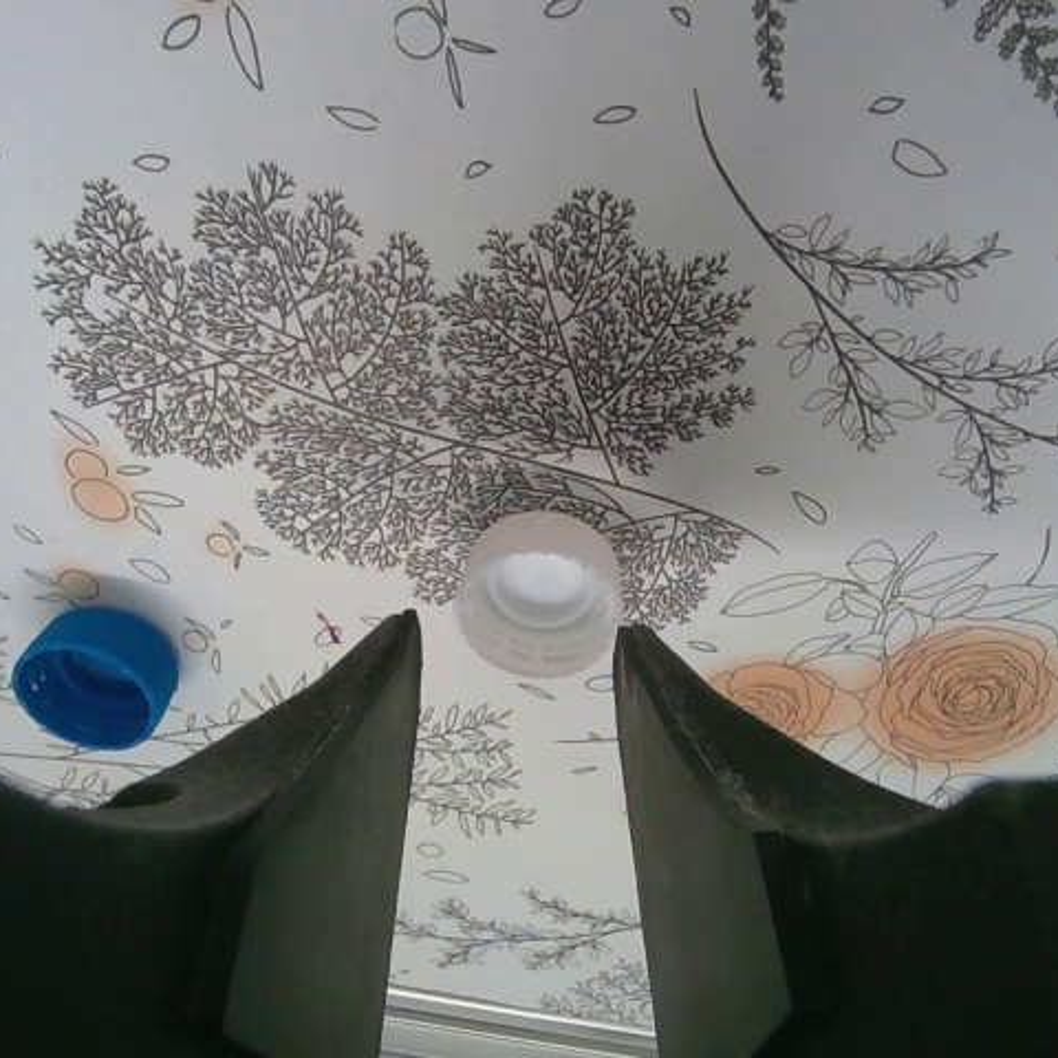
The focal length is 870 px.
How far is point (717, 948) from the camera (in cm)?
6.8
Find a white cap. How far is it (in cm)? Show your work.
Pixel: (538, 585)
Edge pixels: (520, 673), (563, 515)
Span in the image = √((563 - 520)² + (673 - 515)²) = 164 px
Actual span ≈ 3.1 cm
Depth = focal length × actual span / span in the image = 870 × 3.1 / 164 = 16.4 cm
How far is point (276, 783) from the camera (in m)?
0.076
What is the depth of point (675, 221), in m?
0.131
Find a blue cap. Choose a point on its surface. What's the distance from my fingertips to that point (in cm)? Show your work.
Where the fingertips would meet: at (516, 637), depth ≈ 14.9 cm
Blue cap: at (98, 677), depth ≈ 19.3 cm
Ahead = object depth - fingertip depth = 19.3 - 14.9 = 4.4 cm
Right of the fingertips ≈ -9.4 cm
Down from the fingertips ≈ 1.5 cm
Total distance = √(ahead² + right² + down²) = √(4.4² + (-9.4)² + 1.5²) = 10.5 cm
